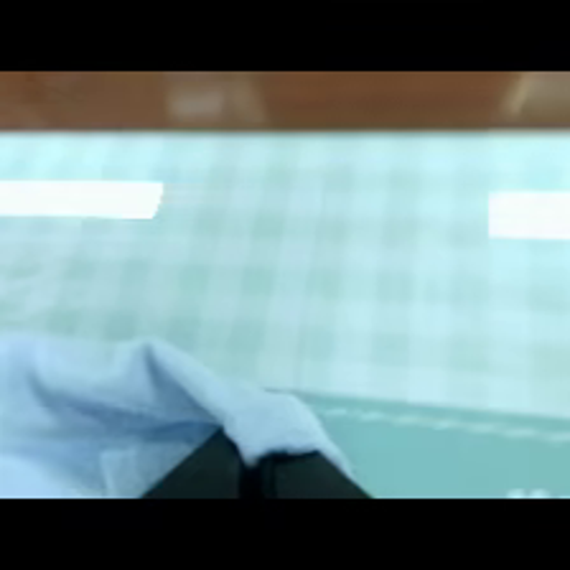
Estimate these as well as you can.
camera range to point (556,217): 63.3 cm.
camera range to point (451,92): 71.5 cm.
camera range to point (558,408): 54.9 cm.
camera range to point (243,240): 70.5 cm.
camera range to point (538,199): 64.7 cm.
